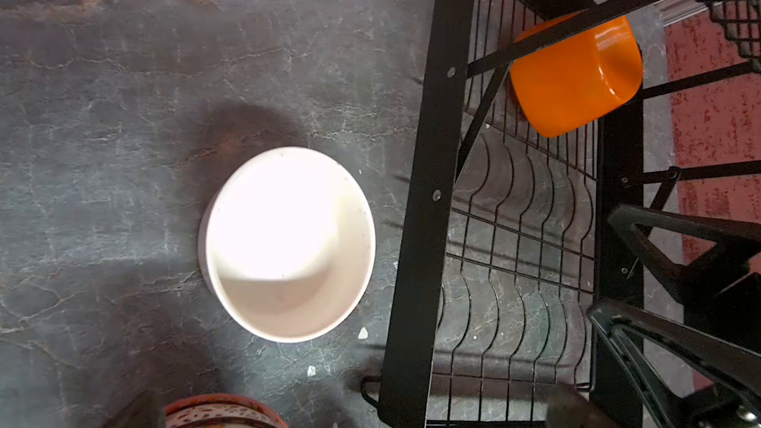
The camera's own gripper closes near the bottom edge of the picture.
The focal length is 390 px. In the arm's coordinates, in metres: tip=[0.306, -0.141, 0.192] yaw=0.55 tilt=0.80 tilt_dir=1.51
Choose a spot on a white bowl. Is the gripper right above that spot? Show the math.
White bowl: at (288, 226)
Going straight down, the gripper lands at: (205, 316)
Offset right in the image ≈ 0.053 m
Offset up in the image ≈ 0.054 m
Image right, in the arm's axes = (cos(yaw), sin(yaw)) = (cos(0.55), sin(0.55)) = (0.853, 0.523)
Image up, in the arm's axes = (-sin(yaw), cos(yaw)) = (-0.523, 0.853)
Move = offset right × image right + offset up × image up = 0.053 × (0.853, 0.523) + 0.054 × (-0.523, 0.853) = (0.017, 0.074) m
Goal = tip + move = (0.306, -0.141) + (0.017, 0.074) = (0.323, -0.067) m
Length of the move = √(0.017² + 0.074²) = 0.076 m
Lined up (within 0.02 m)? 0.076 ≥ 0.02, so no
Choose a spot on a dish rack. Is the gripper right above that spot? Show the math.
Dish rack: at (511, 255)
Going straight down, the gripper lands at: (205, 316)
Offset right in the image ≈ 0.302 m
Offset up in the image ≈ 0.034 m
Image right, in the arm's axes = (cos(yaw), sin(yaw)) = (cos(0.55), sin(0.55)) = (0.853, 0.523)
Image up, in the arm's axes = (-sin(yaw), cos(yaw)) = (-0.523, 0.853)
Move = offset right × image right + offset up × image up = 0.302 × (0.853, 0.523) + 0.034 × (-0.523, 0.853) = (0.240, 0.187) m
Goal = tip + move = (0.306, -0.141) + (0.240, 0.187) = (0.546, 0.046) m
Length of the move = √(0.240² + 0.187²) = 0.304 m
Lined up (within 0.02 m)? 0.304 ≥ 0.02, so no
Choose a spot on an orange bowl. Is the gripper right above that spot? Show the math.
Orange bowl: at (579, 78)
Going straight down, the gripper lands at: (205, 316)
Offset right in the image ≈ 0.300 m
Offset up in the image ≈ 0.183 m
Image right, in the arm's axes = (cos(yaw), sin(yaw)) = (cos(0.55), sin(0.55)) = (0.853, 0.523)
Image up, in the arm's axes = (-sin(yaw), cos(yaw)) = (-0.523, 0.853)
Move = offset right × image right + offset up × image up = 0.300 × (0.853, 0.523) + 0.183 × (-0.523, 0.853) = (0.160, 0.313) m
Goal = tip + move = (0.306, -0.141) + (0.160, 0.313) = (0.466, 0.172) m
Length of the move = √(0.160² + 0.313²) = 0.352 m
Lined up (within 0.02 m)? 0.352 ≥ 0.02, so no
